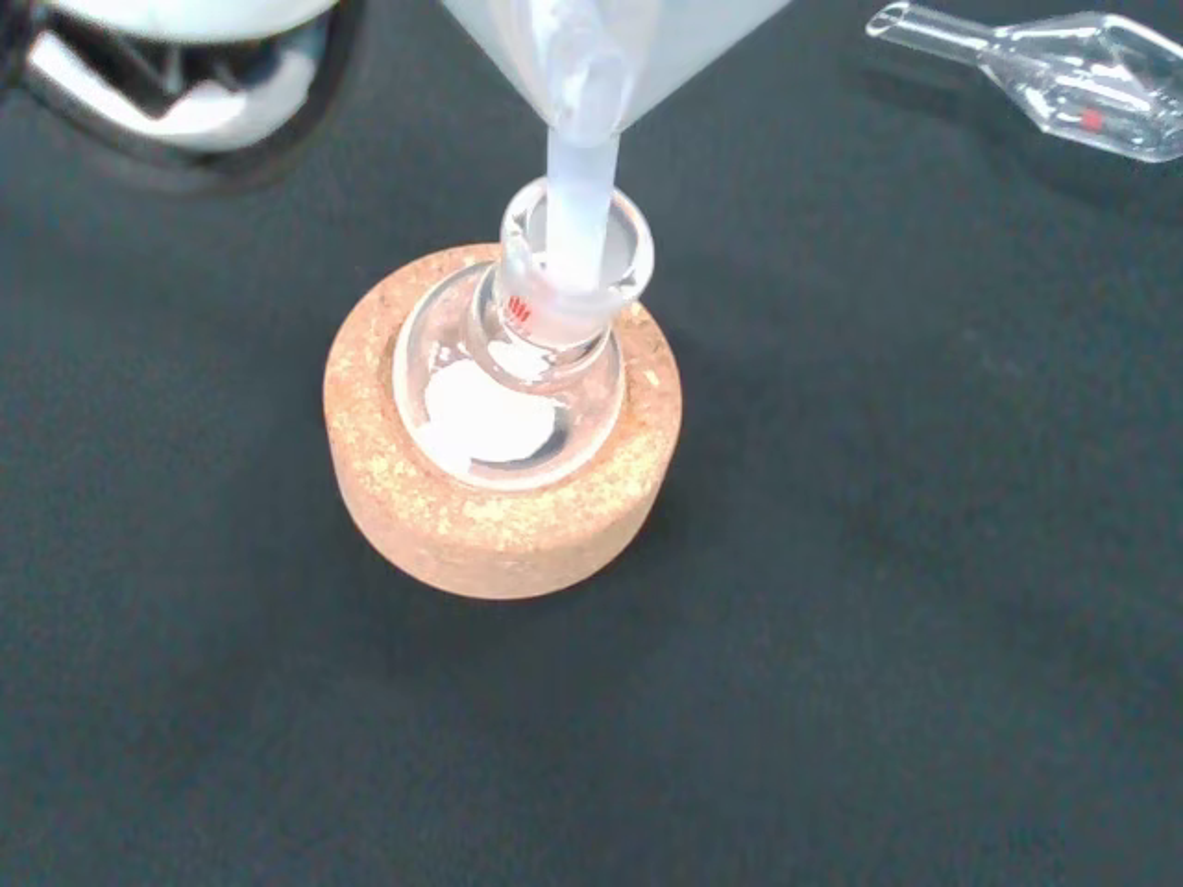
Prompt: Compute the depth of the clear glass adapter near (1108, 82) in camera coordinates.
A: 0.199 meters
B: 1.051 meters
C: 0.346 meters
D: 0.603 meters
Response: C

